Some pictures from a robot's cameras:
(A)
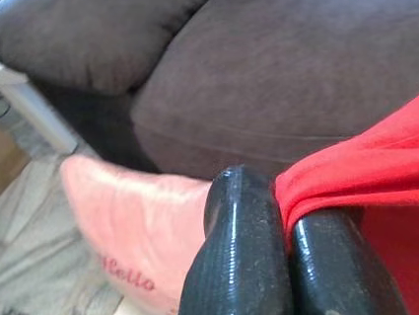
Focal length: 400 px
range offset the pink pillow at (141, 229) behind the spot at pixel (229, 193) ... 0.578 m
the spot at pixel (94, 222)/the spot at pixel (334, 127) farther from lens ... the spot at pixel (94, 222)
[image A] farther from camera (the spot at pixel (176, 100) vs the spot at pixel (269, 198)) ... the spot at pixel (176, 100)
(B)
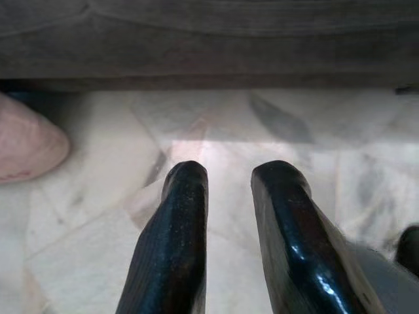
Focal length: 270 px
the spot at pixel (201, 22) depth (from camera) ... 0.304 m
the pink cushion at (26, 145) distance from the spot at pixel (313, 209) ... 0.634 m
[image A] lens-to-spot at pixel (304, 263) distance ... 0.061 m
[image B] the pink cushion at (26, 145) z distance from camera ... 0.547 m
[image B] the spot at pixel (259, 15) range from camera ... 0.289 m
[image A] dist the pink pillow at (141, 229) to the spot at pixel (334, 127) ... 0.350 m
